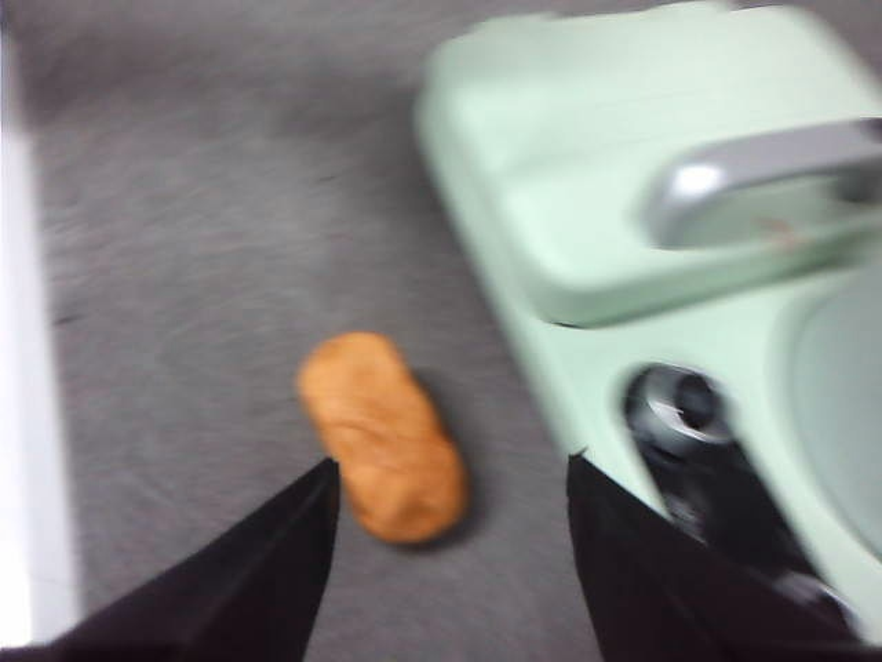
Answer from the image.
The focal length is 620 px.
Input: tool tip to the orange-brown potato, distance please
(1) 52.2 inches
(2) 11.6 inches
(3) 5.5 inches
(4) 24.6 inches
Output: (3) 5.5 inches
